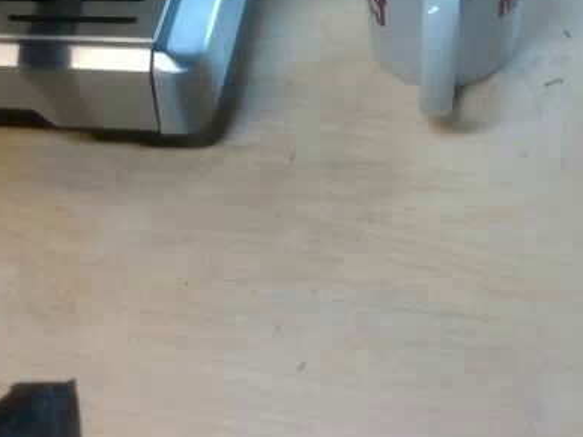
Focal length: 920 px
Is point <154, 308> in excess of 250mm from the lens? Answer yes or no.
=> yes
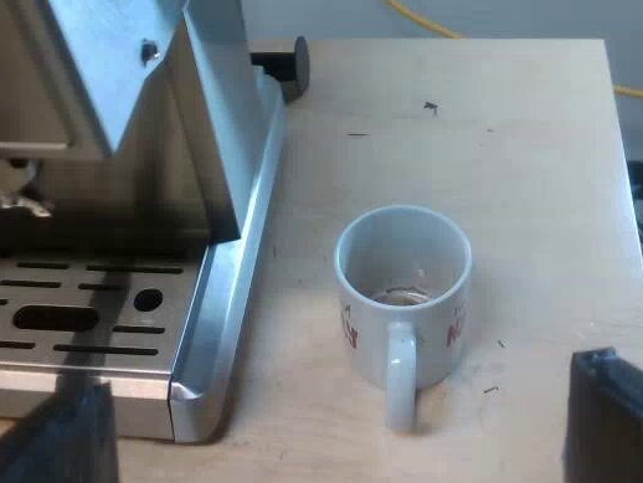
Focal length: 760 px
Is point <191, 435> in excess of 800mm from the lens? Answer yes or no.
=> no
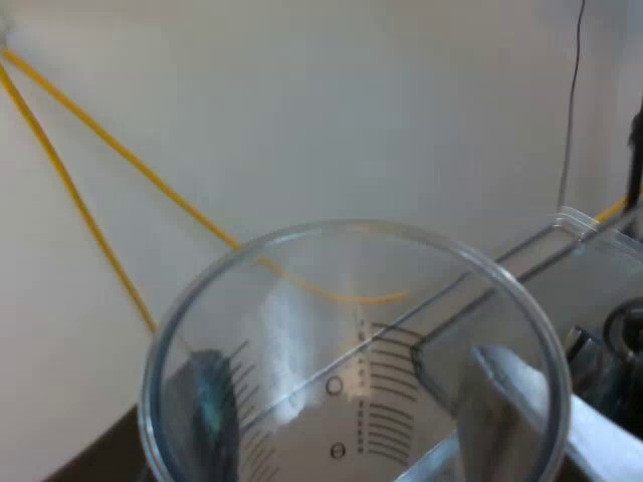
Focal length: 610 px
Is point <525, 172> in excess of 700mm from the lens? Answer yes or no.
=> yes
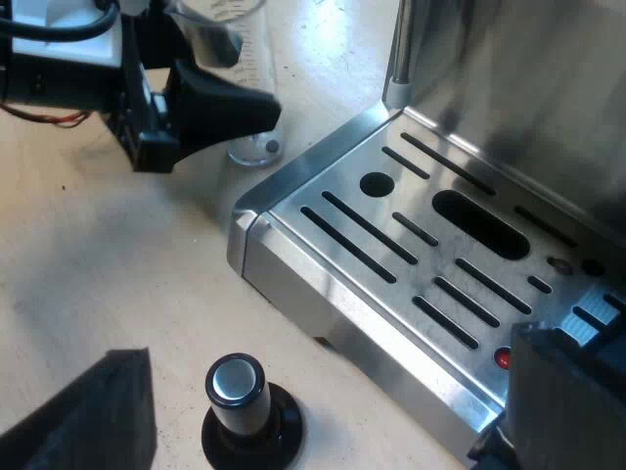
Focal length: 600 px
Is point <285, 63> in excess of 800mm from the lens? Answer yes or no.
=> no
